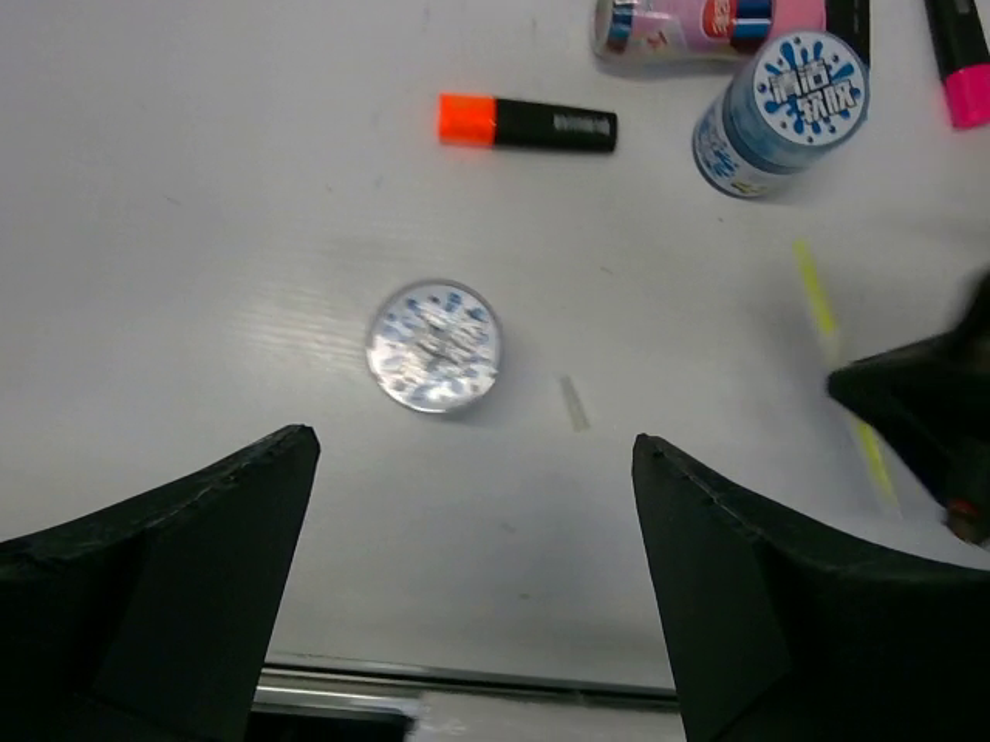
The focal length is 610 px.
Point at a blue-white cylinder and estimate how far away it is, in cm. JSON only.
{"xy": [781, 113], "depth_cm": 29.8}
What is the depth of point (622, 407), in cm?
35.5
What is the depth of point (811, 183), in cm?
37.0
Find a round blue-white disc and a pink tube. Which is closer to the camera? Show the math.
Round blue-white disc: pixel (435, 347), depth ~ 27.9 cm
Pink tube: pixel (696, 23), depth ~ 32.9 cm
Comparison: 27.9 < 32.9
Answer: round blue-white disc
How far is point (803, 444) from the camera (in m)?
0.363
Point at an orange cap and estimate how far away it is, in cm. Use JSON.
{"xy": [467, 119], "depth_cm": 33.8}
